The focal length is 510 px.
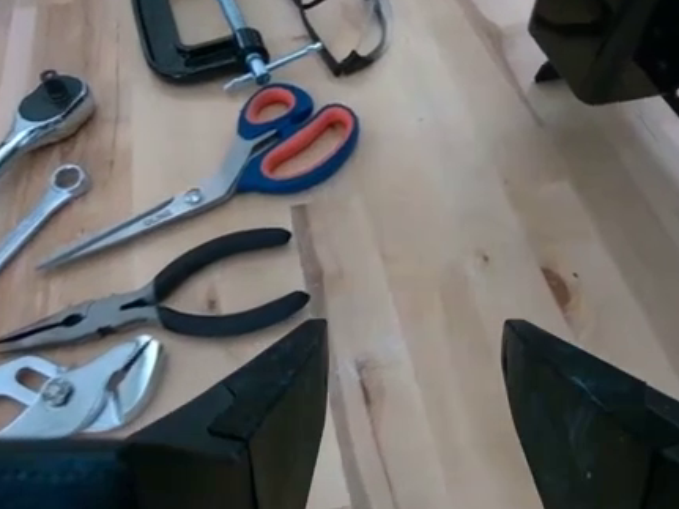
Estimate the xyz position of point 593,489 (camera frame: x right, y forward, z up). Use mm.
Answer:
(36, 70, -33)

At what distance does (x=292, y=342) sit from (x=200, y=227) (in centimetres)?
22.0

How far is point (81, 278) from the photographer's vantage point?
0.282 metres

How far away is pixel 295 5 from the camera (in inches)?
15.79

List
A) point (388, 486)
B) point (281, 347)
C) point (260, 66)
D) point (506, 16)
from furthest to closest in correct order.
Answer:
point (506, 16) → point (260, 66) → point (388, 486) → point (281, 347)

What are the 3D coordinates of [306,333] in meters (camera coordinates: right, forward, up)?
(-0.006, 0.097, -0.015)

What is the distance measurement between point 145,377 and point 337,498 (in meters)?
0.105

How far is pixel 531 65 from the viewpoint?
36.8cm

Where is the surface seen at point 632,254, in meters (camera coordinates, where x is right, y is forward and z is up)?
(0.171, 0.286, 0.000)

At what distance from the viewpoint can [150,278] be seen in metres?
0.281

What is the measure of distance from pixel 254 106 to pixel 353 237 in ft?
0.376

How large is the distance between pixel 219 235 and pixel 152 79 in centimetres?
14.3

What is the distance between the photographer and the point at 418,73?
0.363 m

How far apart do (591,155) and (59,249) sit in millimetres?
327

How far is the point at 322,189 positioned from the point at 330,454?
152mm

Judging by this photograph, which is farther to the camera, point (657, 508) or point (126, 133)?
point (126, 133)

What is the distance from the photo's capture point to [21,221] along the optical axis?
0.301 metres

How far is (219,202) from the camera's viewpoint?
0.302 meters

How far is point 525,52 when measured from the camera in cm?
37.5

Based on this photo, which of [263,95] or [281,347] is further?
[263,95]

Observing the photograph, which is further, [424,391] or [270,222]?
[270,222]

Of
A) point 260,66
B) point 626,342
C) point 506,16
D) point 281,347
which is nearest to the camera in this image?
point 281,347

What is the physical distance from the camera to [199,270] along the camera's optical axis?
11.15 inches
